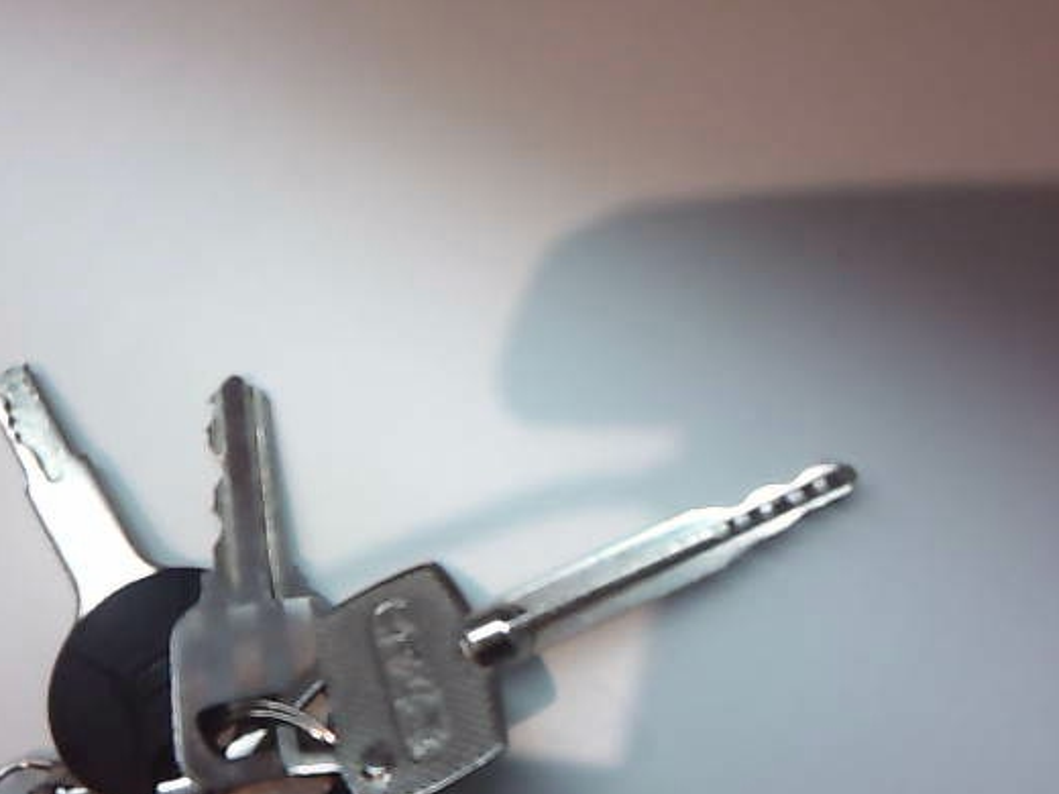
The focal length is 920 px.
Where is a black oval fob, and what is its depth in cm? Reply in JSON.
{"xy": [108, 689], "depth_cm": 11.1}
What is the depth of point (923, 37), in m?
0.110
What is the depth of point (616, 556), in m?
0.107
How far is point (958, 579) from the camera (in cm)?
9.9
